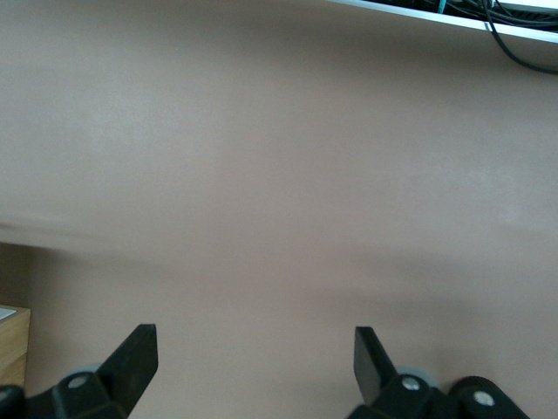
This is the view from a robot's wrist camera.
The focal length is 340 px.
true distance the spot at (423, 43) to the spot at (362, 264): 356mm
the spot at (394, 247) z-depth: 542mm
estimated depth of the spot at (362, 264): 544mm
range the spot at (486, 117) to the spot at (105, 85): 596mm
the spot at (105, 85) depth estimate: 517mm
